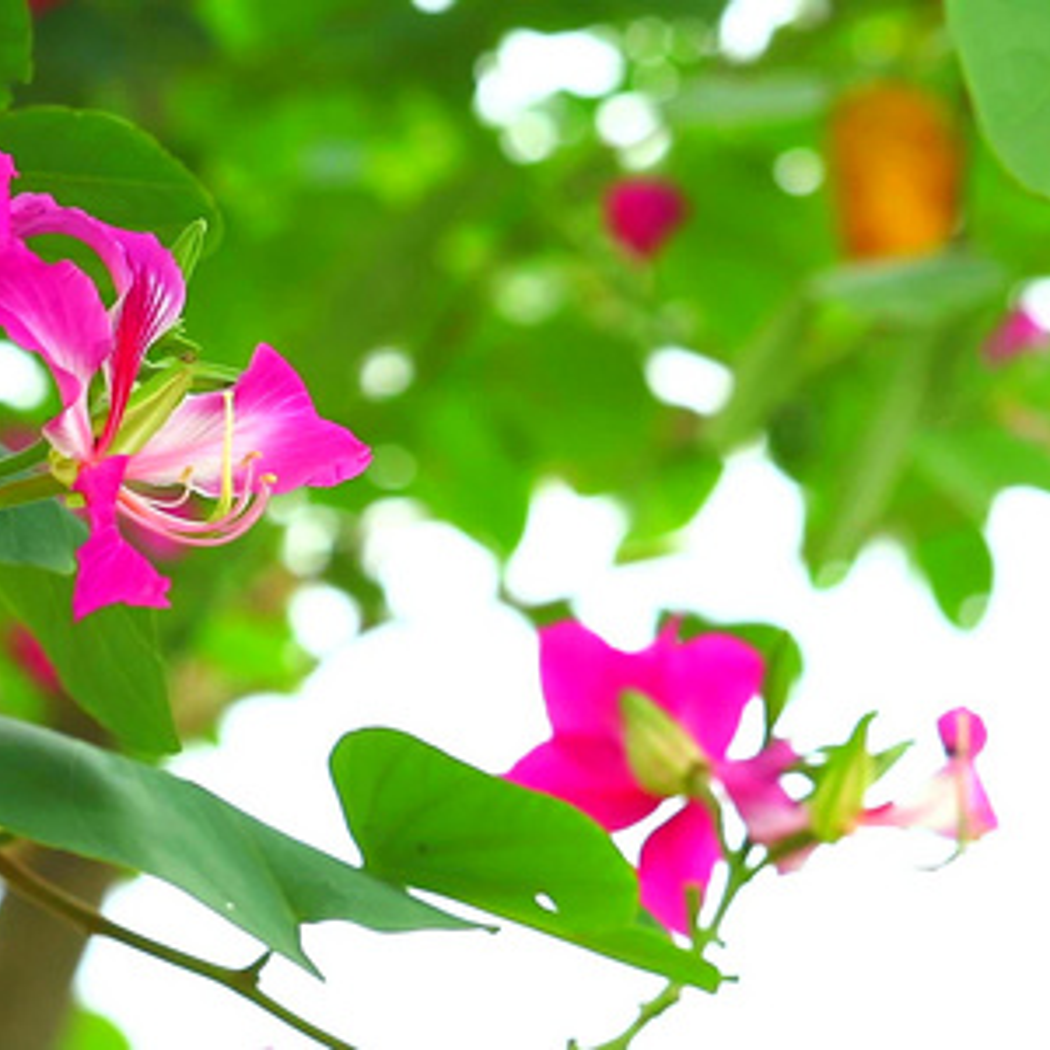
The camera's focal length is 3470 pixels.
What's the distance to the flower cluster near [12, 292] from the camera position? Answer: 80.3 centimeters
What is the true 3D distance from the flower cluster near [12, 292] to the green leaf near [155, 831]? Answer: 15.6 centimeters
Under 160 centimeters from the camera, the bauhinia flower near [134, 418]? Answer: yes
